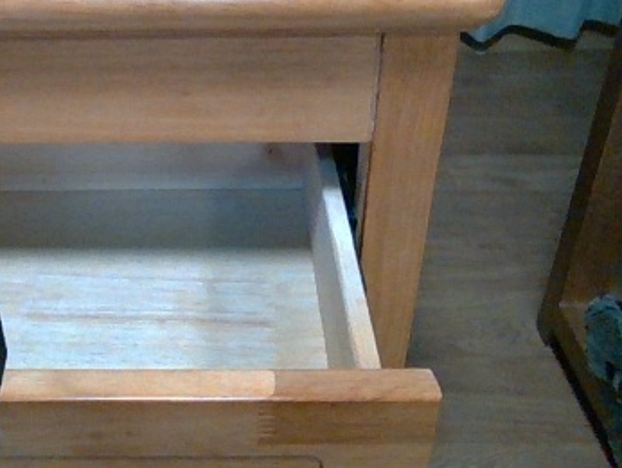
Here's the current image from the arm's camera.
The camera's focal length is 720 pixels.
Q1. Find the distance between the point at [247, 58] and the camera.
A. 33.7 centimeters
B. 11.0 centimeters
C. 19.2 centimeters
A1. A

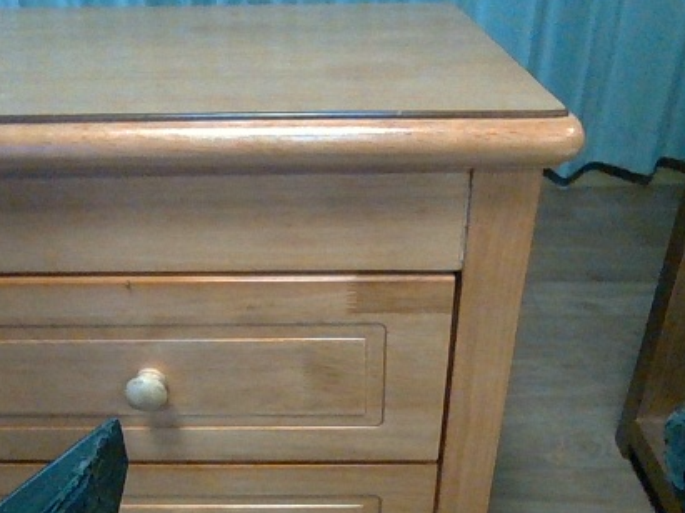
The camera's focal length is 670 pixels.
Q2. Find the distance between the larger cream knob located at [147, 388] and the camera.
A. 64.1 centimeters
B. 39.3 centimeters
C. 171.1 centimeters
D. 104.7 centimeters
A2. B

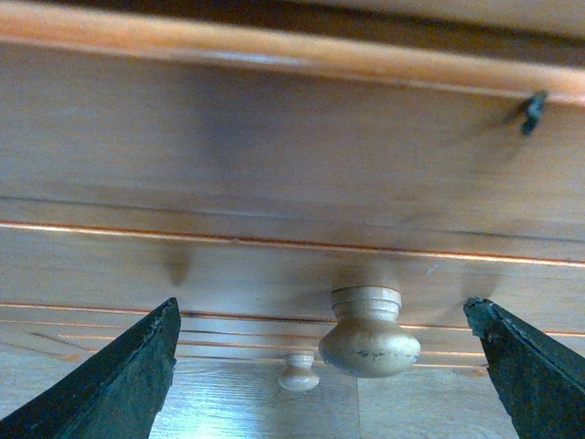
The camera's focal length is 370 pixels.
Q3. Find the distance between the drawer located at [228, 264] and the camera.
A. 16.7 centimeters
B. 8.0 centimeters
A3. B

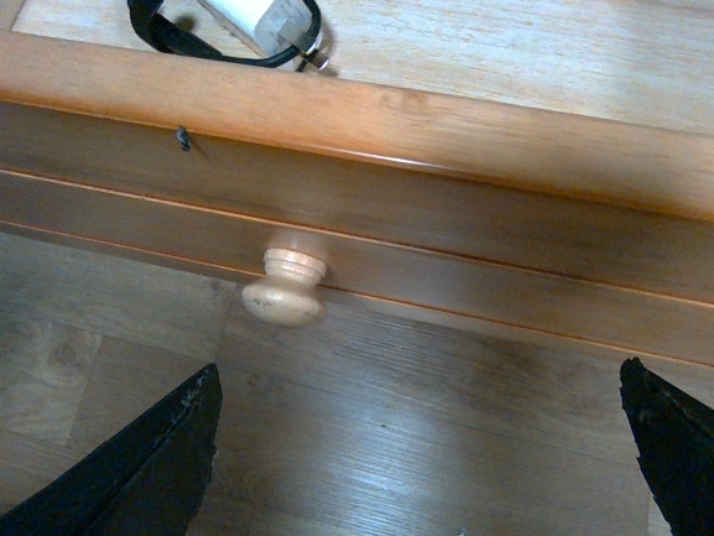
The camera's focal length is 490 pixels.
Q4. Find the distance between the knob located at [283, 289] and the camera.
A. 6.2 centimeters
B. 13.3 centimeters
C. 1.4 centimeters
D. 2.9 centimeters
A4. B

